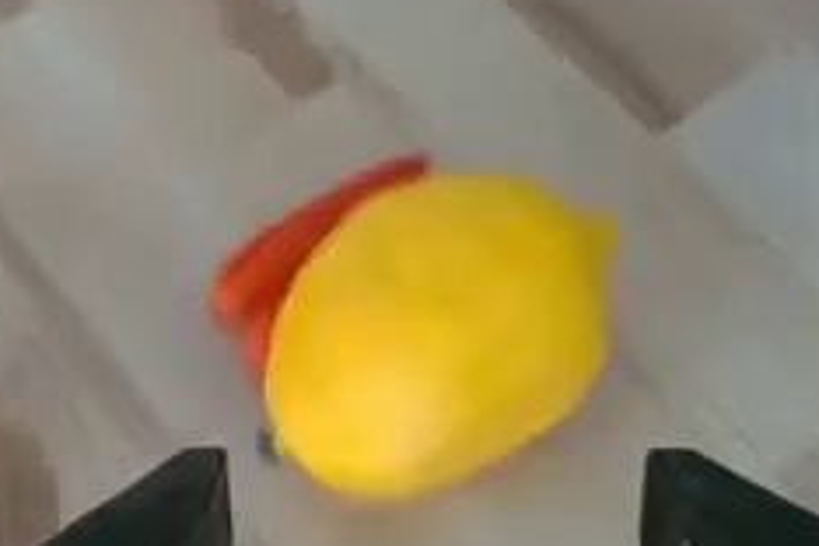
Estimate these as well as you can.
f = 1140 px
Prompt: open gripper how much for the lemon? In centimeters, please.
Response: 5.9

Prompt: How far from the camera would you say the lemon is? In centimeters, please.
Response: 18.4

